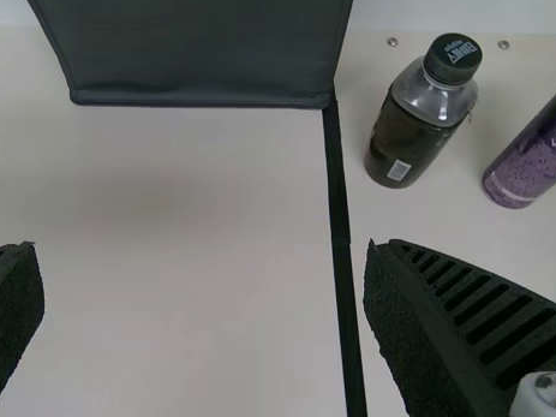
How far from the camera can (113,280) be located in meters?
0.438

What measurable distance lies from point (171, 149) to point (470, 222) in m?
0.325

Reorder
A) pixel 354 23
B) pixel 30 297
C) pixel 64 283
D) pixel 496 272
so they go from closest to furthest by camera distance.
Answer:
pixel 30 297, pixel 64 283, pixel 496 272, pixel 354 23

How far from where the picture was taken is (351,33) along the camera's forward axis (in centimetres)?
61.7

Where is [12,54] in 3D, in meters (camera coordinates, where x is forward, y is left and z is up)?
(0.550, 0.322, 0.187)

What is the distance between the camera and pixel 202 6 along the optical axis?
0.430 m

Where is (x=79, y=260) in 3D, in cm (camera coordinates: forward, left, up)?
(44.4, 19.3, -5.0)

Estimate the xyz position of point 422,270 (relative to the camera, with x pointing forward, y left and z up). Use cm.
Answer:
(10.4, -3.1, -1.4)

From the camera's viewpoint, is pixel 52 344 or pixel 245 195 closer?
pixel 52 344

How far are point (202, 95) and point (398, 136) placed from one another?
0.732ft

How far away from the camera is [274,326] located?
0.434 meters

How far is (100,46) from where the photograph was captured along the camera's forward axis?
18.23 inches

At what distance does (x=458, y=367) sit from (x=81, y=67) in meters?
0.507

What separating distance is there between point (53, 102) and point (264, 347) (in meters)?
0.363

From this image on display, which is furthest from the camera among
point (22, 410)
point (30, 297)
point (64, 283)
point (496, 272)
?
point (496, 272)

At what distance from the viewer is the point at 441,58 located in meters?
0.374

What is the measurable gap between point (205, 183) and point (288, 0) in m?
0.193

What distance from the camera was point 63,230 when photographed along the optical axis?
1.494 feet

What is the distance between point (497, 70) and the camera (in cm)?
60.9

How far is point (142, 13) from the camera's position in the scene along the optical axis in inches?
16.99

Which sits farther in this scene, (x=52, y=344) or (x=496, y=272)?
(x=496, y=272)

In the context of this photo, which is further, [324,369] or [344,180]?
[344,180]

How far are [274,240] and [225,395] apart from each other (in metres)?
0.154
